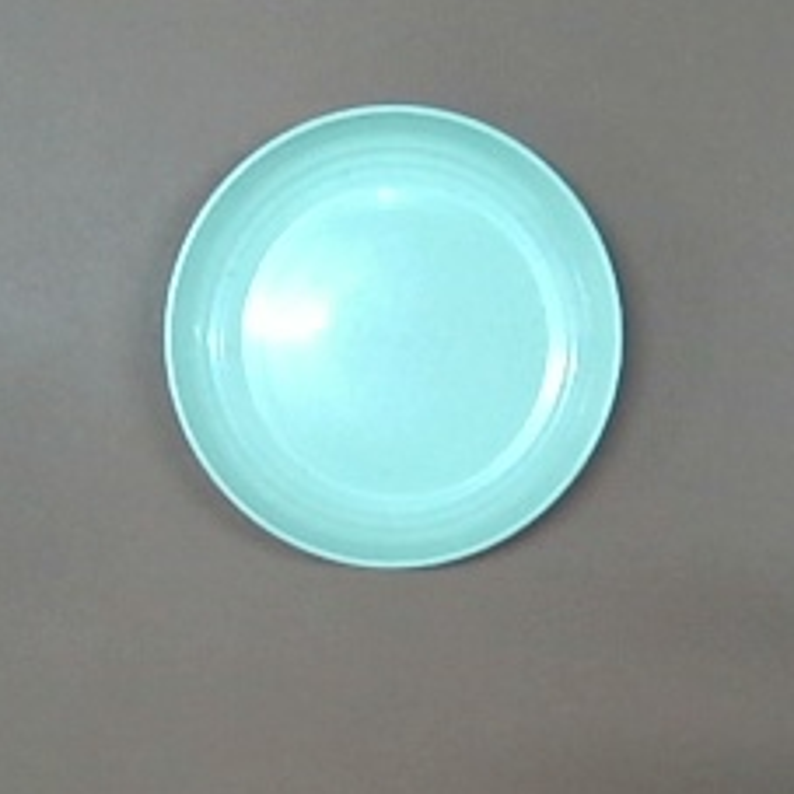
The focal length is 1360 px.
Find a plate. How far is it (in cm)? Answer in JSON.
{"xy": [397, 334], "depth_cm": 60.3}
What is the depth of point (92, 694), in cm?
63.2
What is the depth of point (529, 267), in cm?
59.6
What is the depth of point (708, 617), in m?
0.620
